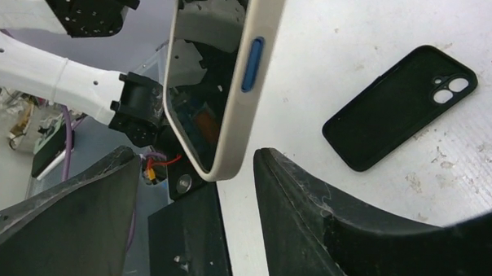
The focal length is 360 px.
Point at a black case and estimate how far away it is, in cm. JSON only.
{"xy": [393, 108], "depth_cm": 38.4}
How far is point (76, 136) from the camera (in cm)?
90.3
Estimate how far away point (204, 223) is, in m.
0.484
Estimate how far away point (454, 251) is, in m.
0.039
